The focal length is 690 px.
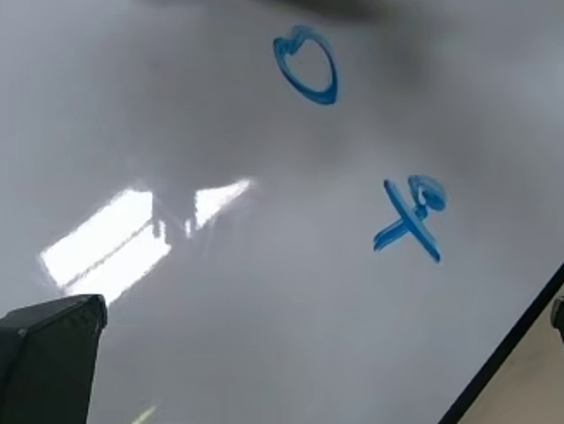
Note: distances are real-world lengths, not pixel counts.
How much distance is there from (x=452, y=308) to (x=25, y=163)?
126 mm

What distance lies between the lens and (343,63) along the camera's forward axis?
216 millimetres

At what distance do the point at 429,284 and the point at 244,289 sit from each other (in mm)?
61

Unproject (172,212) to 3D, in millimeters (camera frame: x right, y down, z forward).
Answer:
(-28, 0, 172)

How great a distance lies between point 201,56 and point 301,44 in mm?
35

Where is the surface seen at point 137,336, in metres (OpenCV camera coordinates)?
(-0.034, 0.029, 0.157)

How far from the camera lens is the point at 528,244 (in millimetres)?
228

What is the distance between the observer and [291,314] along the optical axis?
178mm

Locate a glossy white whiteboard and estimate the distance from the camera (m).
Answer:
(35, 118), 0.163 m

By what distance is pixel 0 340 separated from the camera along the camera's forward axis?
76 millimetres

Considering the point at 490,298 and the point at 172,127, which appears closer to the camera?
the point at 172,127

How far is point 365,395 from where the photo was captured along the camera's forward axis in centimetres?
18.1

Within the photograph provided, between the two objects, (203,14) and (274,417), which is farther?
(203,14)

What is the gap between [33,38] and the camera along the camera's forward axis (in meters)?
0.170

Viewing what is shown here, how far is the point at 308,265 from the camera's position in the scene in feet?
0.607

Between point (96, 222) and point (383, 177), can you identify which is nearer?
point (96, 222)

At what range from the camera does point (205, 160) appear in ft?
0.594

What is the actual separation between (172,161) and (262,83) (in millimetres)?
39
